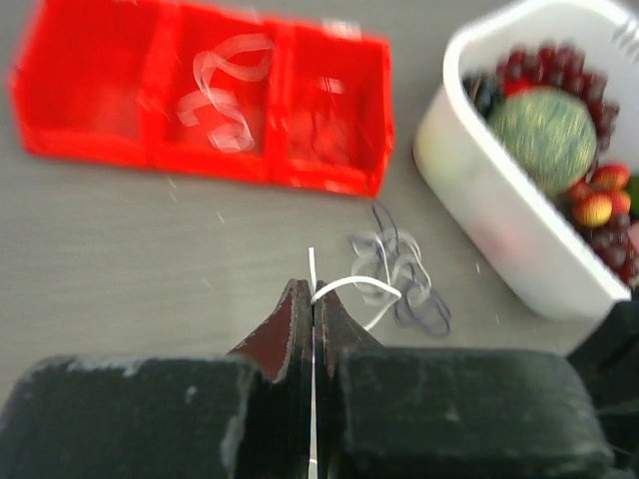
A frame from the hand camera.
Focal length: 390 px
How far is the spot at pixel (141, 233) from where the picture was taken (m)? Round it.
about 0.40 m
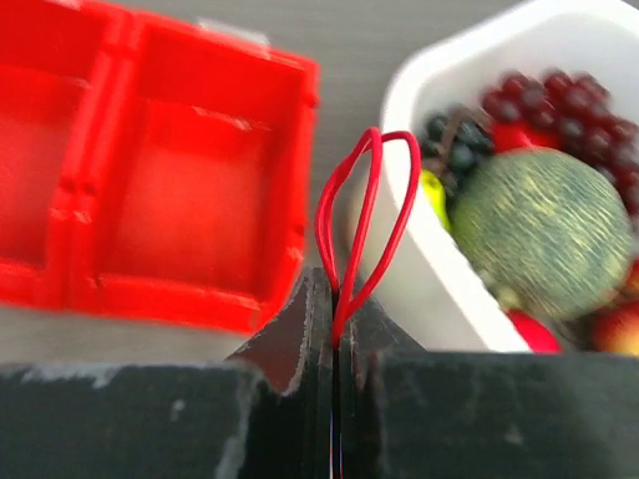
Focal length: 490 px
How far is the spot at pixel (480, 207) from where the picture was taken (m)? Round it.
about 0.32 m
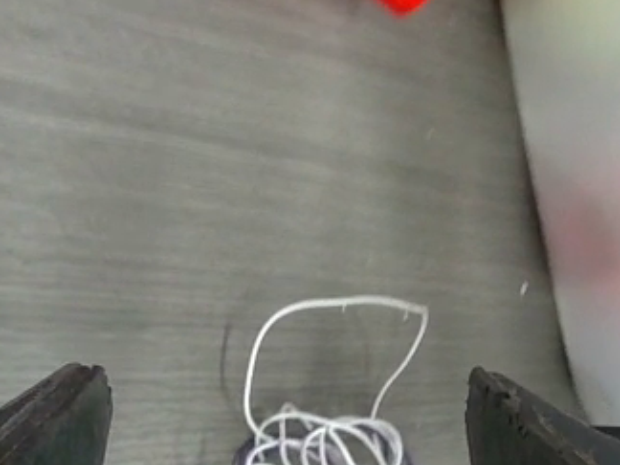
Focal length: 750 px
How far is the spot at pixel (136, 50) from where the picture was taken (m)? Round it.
about 0.24 m
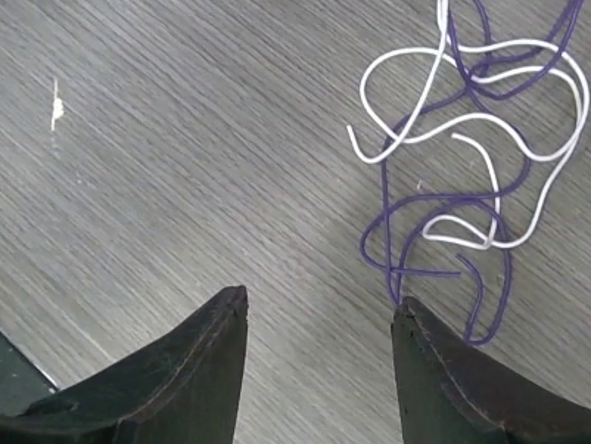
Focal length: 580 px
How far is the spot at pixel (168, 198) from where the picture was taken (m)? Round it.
about 0.25 m
